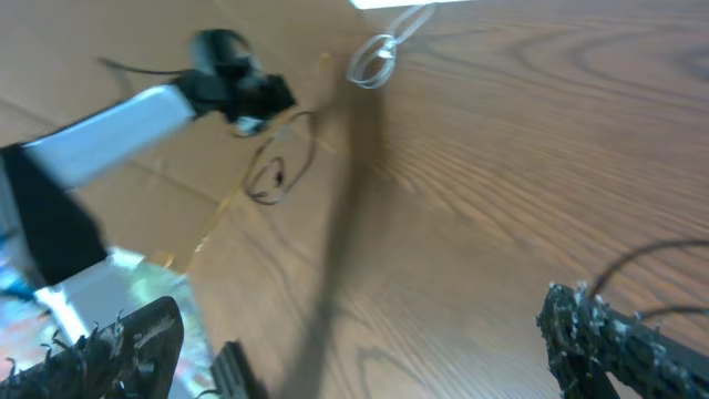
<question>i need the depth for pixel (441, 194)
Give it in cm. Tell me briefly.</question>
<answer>The camera is separated from pixel (441, 194) by 48.5 cm.</answer>
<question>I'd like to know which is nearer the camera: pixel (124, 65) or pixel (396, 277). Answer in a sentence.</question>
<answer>Comparing pixel (124, 65) and pixel (396, 277), the smaller distance from the camera belongs to pixel (396, 277).</answer>
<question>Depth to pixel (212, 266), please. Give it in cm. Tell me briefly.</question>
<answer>The scene depth at pixel (212, 266) is 82.7 cm.</answer>
